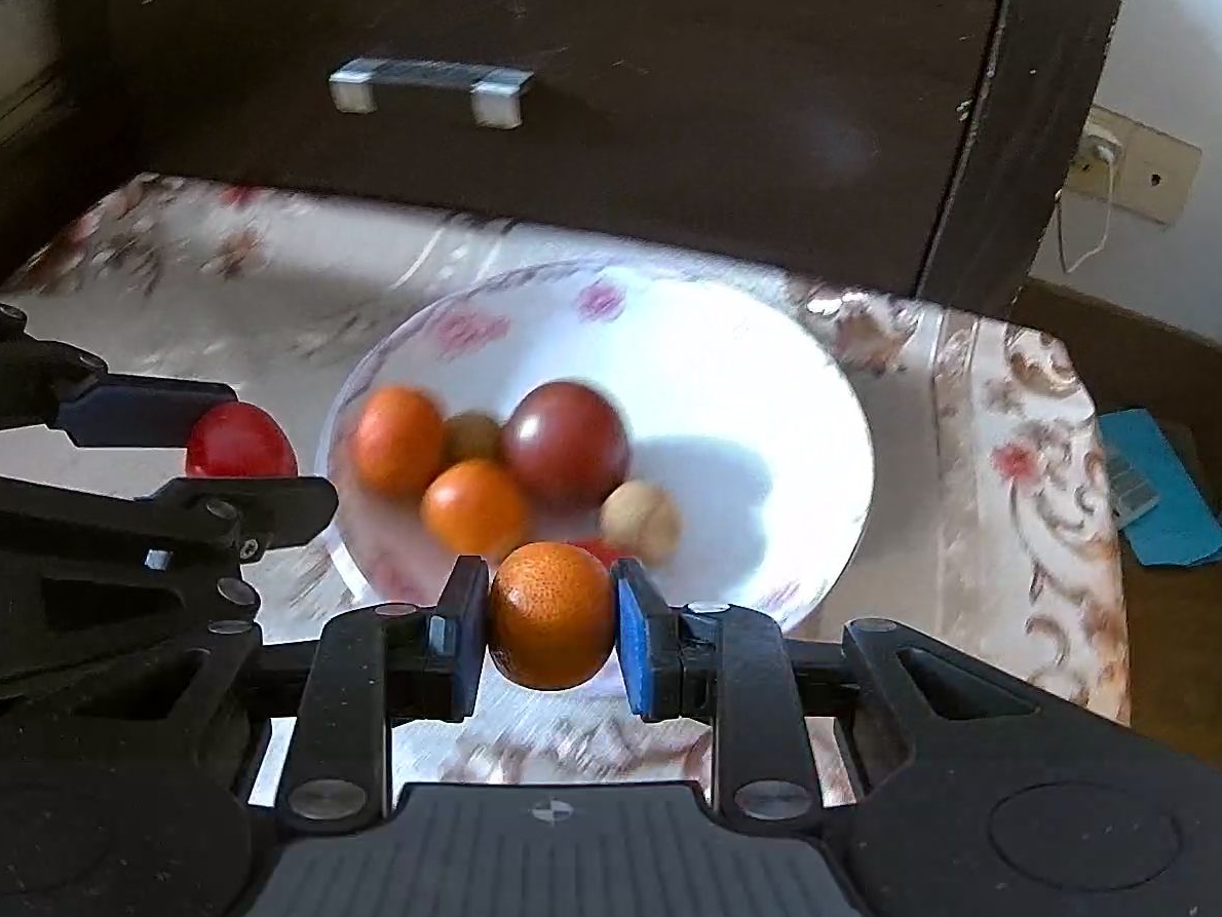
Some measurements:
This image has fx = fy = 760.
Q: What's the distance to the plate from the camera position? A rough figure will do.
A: 28cm.
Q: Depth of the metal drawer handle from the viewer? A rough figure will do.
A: 30cm.
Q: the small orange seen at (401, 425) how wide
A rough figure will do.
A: 3cm.
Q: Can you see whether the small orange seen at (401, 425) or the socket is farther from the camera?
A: The socket.
